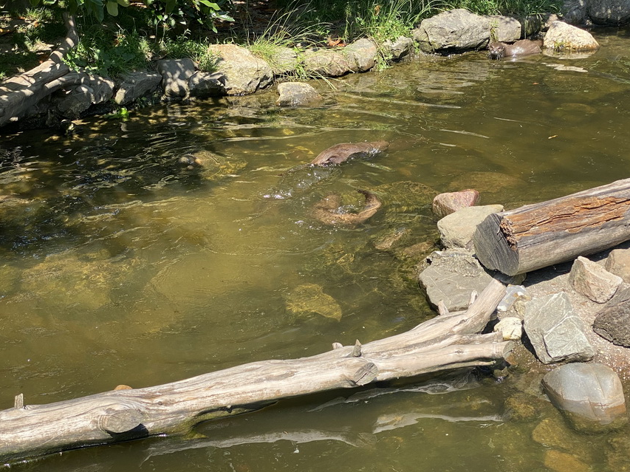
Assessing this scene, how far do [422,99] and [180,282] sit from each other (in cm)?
509

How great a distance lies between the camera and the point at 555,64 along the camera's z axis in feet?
33.5

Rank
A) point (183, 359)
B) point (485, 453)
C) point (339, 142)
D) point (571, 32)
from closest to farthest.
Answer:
point (485, 453) → point (183, 359) → point (339, 142) → point (571, 32)

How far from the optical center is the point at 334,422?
3743 millimetres

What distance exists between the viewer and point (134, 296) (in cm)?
492

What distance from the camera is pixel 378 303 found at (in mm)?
4815

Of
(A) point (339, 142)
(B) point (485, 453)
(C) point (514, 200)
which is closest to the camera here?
(B) point (485, 453)

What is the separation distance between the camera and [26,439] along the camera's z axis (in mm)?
3408

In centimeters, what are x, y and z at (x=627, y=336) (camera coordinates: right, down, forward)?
(202, 65, 421)

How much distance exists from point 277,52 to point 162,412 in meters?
7.08

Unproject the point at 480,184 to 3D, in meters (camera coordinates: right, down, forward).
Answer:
(1.64, -0.51, 6.44)

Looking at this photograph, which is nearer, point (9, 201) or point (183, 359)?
point (183, 359)

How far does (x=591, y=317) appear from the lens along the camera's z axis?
4.49m

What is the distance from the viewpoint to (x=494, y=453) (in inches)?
137

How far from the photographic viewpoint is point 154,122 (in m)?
8.29

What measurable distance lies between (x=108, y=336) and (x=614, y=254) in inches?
145

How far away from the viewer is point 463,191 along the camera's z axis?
233 inches

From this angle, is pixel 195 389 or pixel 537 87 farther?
pixel 537 87

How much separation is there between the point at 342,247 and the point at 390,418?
2020 mm

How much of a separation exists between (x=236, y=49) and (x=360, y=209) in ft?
14.3

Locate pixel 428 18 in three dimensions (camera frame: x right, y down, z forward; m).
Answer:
(1.94, -3.74, 11.14)

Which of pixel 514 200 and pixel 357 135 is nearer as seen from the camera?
pixel 514 200

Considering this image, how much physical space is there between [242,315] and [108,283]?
1.16 metres
